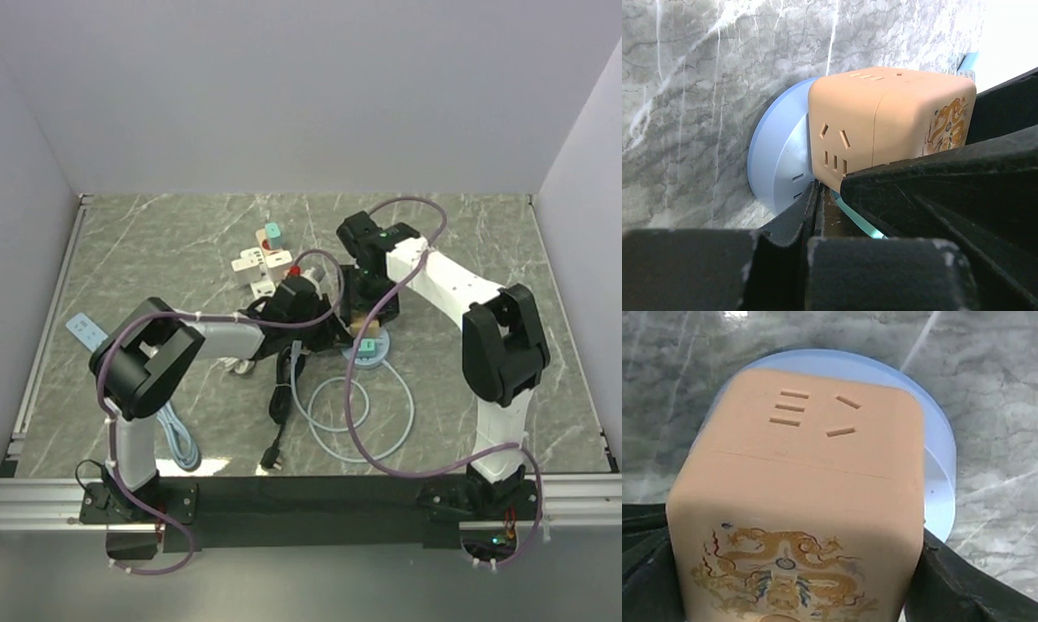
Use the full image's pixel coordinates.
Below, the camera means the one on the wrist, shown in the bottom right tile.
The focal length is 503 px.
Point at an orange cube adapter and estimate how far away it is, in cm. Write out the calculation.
Pixel: (797, 511)
Edge pixels: (670, 493), (922, 532)
Apparent size = √((922 − 670)² + (532 − 493)²) = 255 px
True size ≈ 5.6 cm
Distance = focal length × true size ÷ apparent size = 503 × 5.6 ÷ 255 = 11.0 cm
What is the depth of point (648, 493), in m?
0.234
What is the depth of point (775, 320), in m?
0.180
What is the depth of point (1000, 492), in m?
0.222
